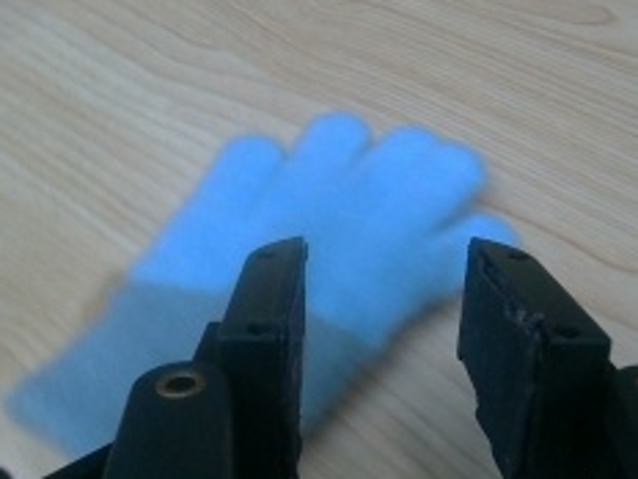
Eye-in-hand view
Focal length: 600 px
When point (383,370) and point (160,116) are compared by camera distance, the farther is point (160,116).
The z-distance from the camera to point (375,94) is twenty centimetres.
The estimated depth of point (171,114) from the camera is twenty centimetres.
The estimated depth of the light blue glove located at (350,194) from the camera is seventeen centimetres.
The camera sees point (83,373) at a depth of thirteen centimetres.
